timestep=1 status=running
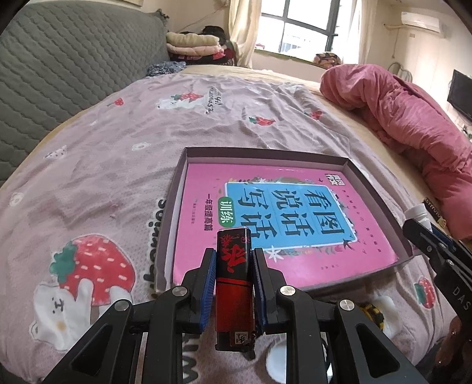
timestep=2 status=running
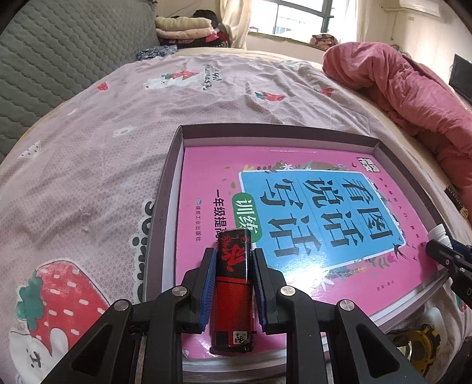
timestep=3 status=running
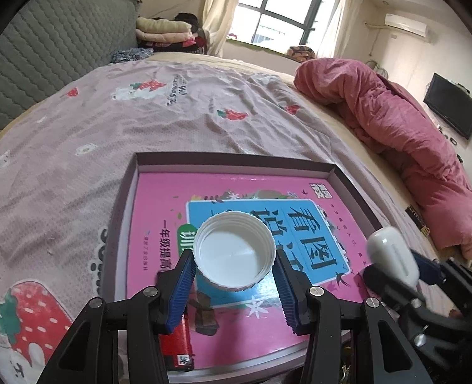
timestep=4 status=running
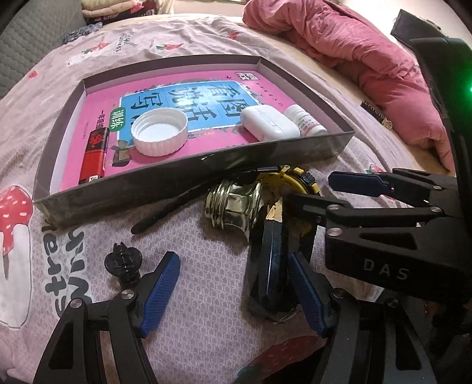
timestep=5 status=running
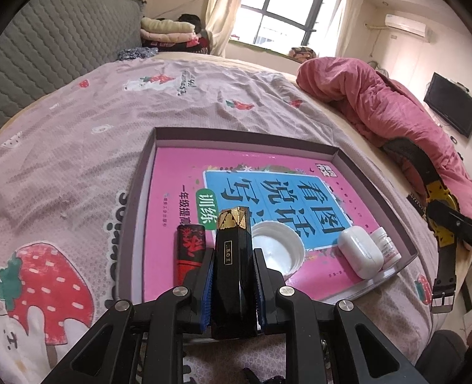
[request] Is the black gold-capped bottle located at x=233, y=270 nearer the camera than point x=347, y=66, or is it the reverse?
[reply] The black gold-capped bottle located at x=233, y=270
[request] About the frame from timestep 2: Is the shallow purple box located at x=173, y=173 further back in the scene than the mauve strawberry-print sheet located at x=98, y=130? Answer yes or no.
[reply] No
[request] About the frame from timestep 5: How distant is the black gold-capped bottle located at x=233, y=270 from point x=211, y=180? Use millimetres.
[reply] About 129 millimetres
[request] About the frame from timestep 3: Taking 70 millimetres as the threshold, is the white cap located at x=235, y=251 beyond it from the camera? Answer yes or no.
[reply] Yes
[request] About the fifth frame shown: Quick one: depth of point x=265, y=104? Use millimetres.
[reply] About 484 millimetres
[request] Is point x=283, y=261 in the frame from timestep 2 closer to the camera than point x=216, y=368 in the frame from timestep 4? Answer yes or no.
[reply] No
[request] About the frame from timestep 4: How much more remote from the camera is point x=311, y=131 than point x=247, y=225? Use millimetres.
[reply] About 56 millimetres
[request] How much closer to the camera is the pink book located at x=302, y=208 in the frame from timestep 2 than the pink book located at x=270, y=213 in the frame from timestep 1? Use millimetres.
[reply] 72 millimetres
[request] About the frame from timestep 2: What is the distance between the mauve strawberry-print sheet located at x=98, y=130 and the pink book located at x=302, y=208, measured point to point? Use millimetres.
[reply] About 316 millimetres
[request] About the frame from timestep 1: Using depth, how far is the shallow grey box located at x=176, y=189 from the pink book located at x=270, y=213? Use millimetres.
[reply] About 122 millimetres
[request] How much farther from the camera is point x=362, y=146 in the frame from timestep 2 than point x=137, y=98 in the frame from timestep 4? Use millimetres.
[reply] 49 millimetres
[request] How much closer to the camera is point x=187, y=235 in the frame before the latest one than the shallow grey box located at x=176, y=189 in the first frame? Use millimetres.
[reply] 106 millimetres
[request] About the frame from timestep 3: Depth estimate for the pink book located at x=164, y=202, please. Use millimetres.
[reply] About 197 millimetres
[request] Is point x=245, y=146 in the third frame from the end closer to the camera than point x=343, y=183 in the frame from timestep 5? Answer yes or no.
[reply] No
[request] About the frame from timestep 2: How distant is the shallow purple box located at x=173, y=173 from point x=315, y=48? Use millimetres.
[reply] About 3152 millimetres
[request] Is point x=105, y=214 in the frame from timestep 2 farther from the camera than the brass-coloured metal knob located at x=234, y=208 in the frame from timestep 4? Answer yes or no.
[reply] Yes
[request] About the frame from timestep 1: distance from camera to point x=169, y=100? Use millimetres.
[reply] About 552 millimetres
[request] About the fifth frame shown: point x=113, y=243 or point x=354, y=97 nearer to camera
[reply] Point x=113, y=243
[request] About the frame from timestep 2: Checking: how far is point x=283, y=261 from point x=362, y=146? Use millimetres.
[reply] About 238 millimetres
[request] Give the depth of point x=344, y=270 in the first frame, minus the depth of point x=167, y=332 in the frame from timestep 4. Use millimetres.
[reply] 93 millimetres
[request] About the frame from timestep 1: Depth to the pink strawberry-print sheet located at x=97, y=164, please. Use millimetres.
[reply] About 276 millimetres
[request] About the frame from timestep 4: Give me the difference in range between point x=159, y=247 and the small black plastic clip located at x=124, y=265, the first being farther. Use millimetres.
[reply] About 29 millimetres
